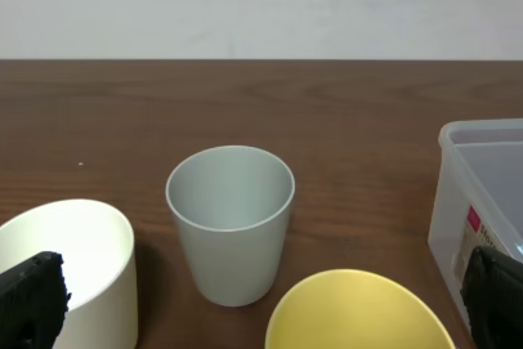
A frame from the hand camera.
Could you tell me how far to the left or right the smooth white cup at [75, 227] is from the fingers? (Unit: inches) That's 4.0 inches to the left.
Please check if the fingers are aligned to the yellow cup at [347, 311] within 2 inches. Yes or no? no
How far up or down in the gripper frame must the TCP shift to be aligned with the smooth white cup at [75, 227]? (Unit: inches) Go 3.3 inches down.
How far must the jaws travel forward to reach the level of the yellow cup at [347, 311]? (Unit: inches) About 2.8 inches along the axis.
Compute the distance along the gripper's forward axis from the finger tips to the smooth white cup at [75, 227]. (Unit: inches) Around 4.5 inches to go.
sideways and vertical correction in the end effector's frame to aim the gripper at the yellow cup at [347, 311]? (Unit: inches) The gripper should go 1.7 inches to the right and 3.9 inches down.
